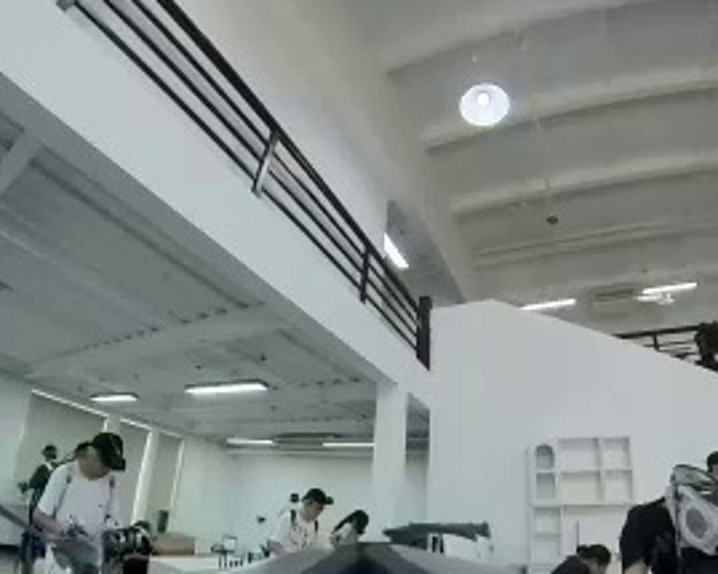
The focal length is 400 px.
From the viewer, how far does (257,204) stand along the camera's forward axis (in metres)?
2.635

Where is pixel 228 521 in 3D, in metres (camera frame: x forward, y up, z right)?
(7.714, -5.117, -2.936)

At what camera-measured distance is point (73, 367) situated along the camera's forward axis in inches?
189.12

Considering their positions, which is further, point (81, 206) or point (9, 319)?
point (9, 319)

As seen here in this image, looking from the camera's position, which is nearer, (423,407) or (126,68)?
(126,68)

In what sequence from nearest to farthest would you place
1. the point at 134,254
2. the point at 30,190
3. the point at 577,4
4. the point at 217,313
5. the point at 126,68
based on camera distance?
the point at 126,68 < the point at 30,190 < the point at 134,254 < the point at 217,313 < the point at 577,4

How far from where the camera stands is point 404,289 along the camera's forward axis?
16.703 feet

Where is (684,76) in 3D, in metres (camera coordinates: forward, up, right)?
(4.573, 3.150, 4.539)

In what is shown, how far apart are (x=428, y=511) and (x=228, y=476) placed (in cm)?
600.2

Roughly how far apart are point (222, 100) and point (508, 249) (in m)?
6.725

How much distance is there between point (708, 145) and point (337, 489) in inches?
358.96

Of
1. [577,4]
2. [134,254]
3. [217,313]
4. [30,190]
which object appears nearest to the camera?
[30,190]

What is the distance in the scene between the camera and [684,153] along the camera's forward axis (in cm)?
561.9

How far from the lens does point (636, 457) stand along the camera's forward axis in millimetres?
3299

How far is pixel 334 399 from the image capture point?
199.68 inches

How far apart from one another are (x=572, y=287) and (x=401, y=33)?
21.890 feet

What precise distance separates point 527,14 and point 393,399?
15.962ft

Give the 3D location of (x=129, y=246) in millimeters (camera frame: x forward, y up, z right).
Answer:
(2677, 319, -1630)

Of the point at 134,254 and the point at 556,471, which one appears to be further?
the point at 556,471

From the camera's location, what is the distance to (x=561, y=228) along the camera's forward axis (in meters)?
7.426

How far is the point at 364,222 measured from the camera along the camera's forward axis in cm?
467.9

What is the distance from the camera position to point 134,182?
177.9 centimetres

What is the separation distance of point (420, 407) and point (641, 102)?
5.512 meters
